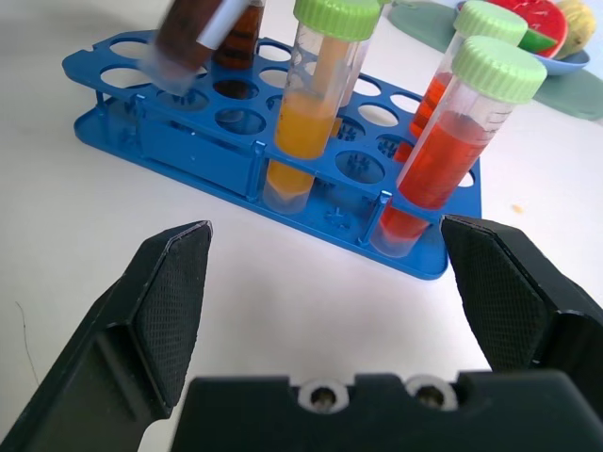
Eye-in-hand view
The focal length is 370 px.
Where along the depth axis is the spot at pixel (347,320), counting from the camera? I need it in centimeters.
18.6 centimeters
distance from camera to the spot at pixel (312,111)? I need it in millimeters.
175 millimeters
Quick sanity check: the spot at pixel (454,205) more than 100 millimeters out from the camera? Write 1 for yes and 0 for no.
1
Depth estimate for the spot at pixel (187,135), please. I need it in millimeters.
202 millimeters
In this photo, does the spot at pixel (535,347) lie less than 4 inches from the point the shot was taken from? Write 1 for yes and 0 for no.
1
